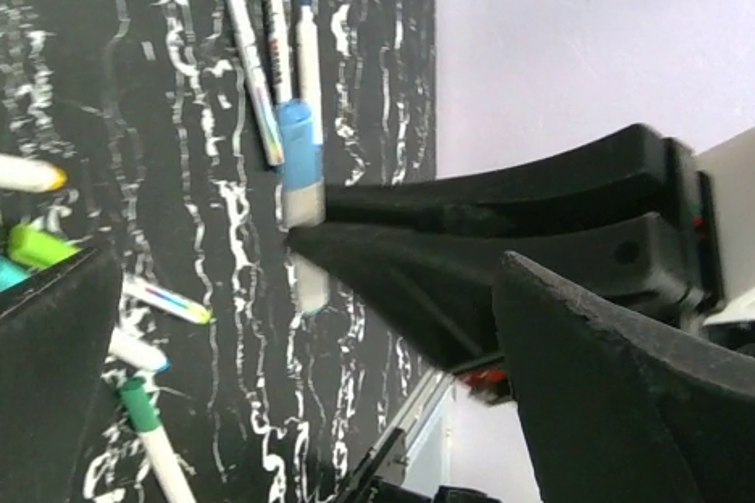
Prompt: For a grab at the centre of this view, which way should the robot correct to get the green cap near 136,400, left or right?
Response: left

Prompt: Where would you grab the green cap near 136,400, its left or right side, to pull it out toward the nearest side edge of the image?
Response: left

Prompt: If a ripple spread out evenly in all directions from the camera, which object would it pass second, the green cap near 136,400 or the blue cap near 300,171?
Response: the green cap

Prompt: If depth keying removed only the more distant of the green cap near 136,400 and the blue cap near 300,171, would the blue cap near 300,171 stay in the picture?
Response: yes

